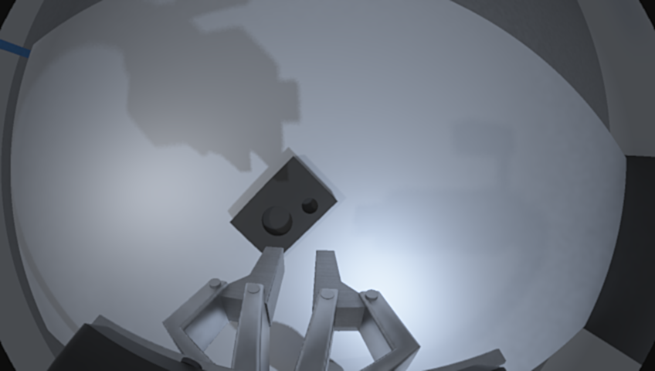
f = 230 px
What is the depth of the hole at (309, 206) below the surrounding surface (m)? 0.008
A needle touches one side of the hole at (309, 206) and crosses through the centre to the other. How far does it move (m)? 0.012
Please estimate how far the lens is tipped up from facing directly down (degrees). 8
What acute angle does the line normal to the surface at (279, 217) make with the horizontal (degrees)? 90
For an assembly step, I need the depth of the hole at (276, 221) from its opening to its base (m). 0.006
